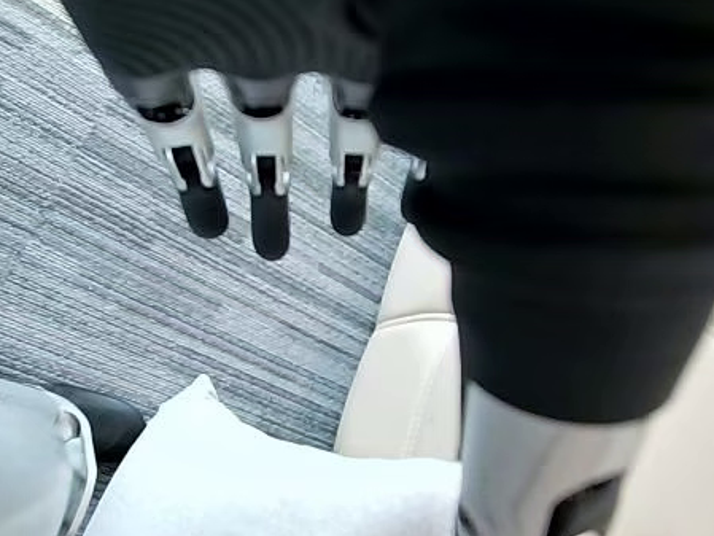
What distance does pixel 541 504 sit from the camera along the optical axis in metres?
0.071

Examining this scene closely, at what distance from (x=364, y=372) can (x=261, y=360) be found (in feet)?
0.419

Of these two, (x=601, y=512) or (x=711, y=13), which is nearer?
(x=711, y=13)

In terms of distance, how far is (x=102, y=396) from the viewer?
0.462 m

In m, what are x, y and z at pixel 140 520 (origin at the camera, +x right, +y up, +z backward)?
(-0.155, -0.181, -0.316)

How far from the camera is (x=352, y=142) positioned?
0.152m

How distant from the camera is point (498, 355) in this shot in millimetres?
67

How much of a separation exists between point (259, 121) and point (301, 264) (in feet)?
1.624

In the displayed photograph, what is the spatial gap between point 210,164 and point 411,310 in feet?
1.339

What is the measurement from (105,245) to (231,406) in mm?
227

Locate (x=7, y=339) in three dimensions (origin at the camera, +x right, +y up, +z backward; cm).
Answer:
(-33.8, -6.8, -43.4)

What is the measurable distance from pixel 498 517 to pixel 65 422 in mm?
322

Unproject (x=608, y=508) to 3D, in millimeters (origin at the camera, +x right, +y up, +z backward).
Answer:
(39, -37, -73)

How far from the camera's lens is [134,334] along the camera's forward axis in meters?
0.501

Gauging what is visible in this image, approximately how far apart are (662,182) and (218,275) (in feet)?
1.807

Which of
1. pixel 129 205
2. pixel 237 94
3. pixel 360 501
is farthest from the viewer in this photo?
pixel 129 205

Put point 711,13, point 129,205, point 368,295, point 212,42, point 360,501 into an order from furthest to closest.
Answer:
point 368,295 → point 129,205 → point 360,501 → point 212,42 → point 711,13

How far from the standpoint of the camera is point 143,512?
0.319 metres

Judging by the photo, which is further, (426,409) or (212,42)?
(426,409)

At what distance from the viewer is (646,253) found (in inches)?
2.21

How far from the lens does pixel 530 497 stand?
0.071 m

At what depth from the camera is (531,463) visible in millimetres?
69
